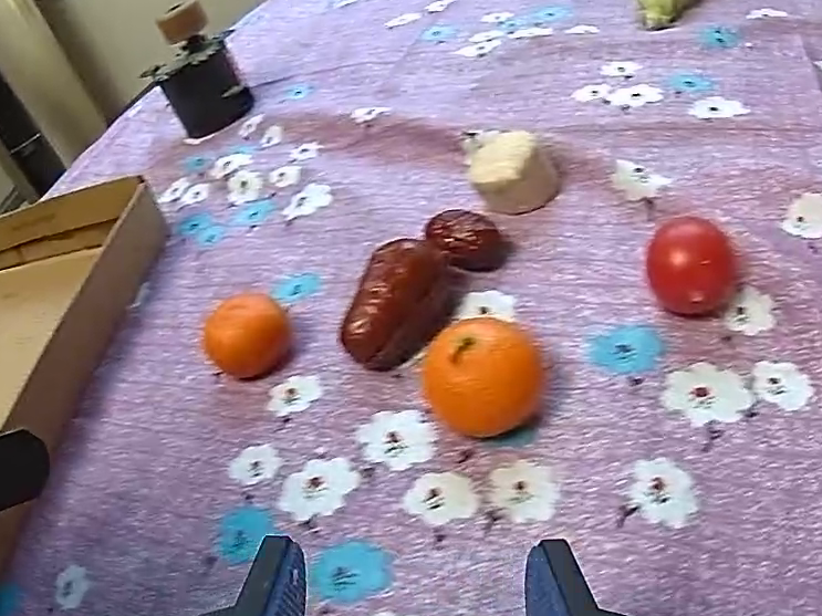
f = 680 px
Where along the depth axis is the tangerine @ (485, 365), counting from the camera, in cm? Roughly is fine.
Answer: 19 centimetres
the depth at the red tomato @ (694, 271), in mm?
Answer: 191 millimetres
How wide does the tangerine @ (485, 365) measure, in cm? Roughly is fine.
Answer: 3 centimetres
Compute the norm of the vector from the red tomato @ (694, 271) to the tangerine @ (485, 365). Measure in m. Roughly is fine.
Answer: 0.07 metres
